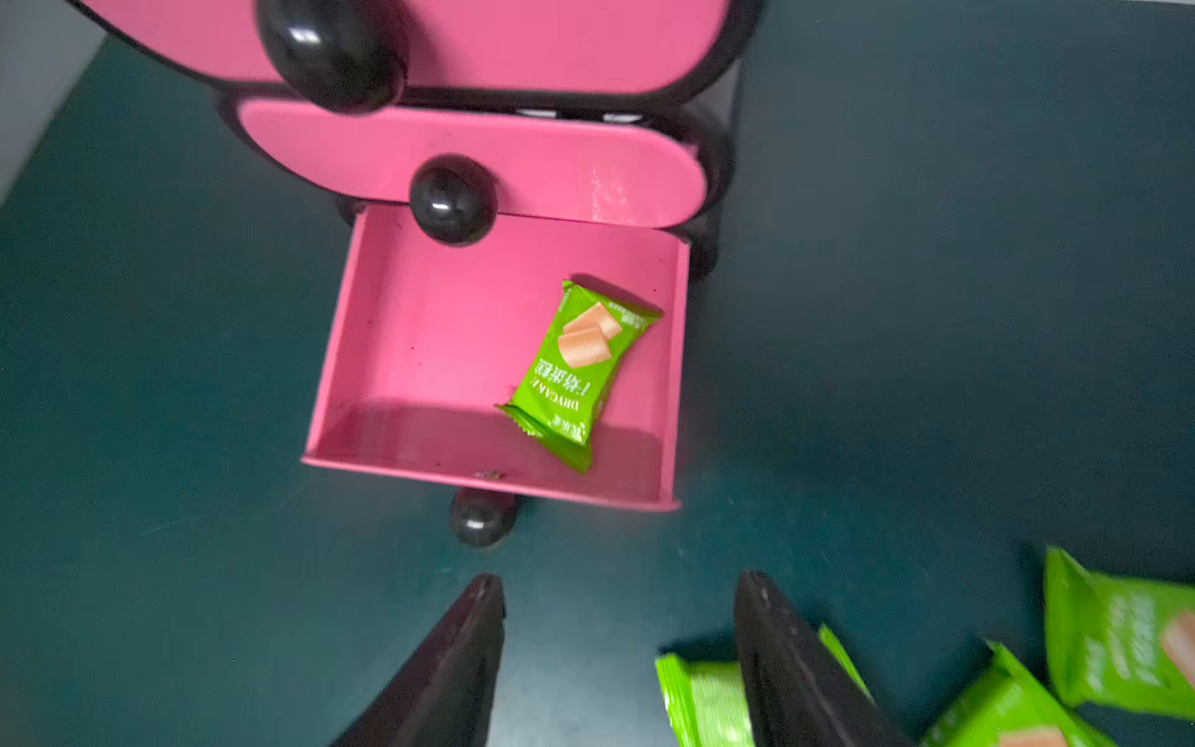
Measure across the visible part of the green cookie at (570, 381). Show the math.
True size ≈ 7.7 cm
Opposite edges: (542, 443), (610, 298)
Apparent size = sqrt((610 - 542)^2 + (443 - 298)^2) = 160 px
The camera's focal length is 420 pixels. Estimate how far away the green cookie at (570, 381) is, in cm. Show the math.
Depth = focal length * true size / apparent size = 420 * 7.7 / 160 = 20.2 cm
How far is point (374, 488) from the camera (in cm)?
23.5
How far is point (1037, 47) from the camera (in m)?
0.262
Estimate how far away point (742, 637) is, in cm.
9.1
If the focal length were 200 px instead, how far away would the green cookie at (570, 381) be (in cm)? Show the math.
Depth = focal length * true size / apparent size = 200 * 7.7 / 160 = 9.6 cm
